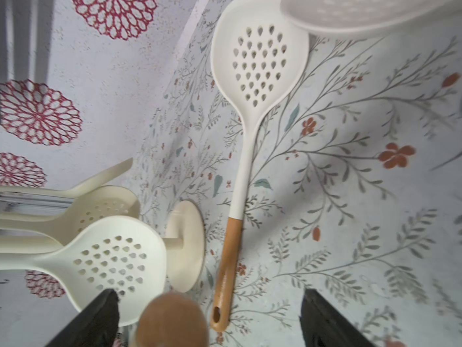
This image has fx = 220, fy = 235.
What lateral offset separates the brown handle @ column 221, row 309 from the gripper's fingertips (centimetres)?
1.3 centimetres right.
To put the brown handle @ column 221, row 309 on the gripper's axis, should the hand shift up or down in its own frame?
Down.
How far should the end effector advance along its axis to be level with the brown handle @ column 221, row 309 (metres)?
0.106 metres.
